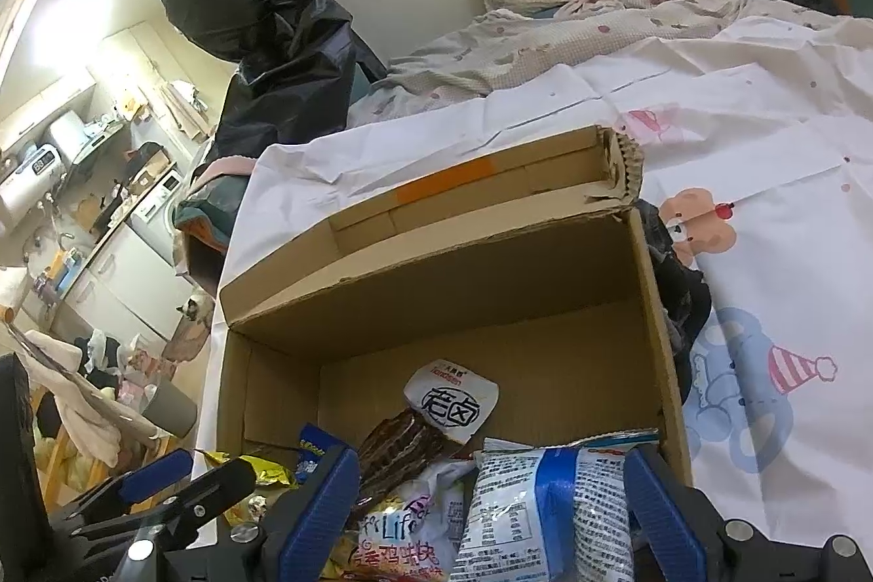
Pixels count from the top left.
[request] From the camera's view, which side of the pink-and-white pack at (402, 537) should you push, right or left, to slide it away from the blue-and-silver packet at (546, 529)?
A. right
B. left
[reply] A.
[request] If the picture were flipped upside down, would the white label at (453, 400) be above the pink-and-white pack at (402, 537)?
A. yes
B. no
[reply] B.
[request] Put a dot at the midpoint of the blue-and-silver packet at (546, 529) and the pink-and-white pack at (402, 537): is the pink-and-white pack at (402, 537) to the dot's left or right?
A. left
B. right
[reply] A.
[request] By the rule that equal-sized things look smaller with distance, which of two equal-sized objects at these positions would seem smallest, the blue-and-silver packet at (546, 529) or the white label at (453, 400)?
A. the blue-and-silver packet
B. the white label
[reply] B.
